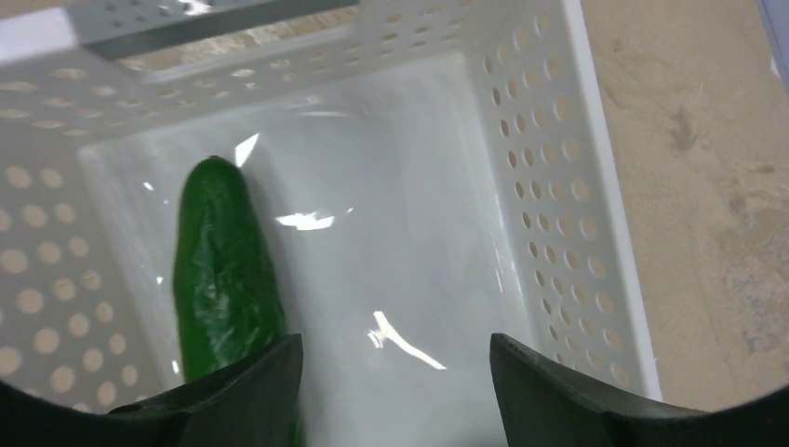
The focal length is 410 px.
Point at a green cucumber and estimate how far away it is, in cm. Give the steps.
Location: (223, 270)
Endpoints: (171, 273), (269, 260)
Size in the image = √((269 − 171)² + (273 − 260)²) = 99 px
Real size ≈ 3.9 cm
Depth = focal length × real size ÷ size in the image = 410 × 3.9 ÷ 99 = 16.2 cm
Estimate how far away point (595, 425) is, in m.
0.067
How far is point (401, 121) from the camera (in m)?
0.197
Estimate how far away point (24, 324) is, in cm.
13.4
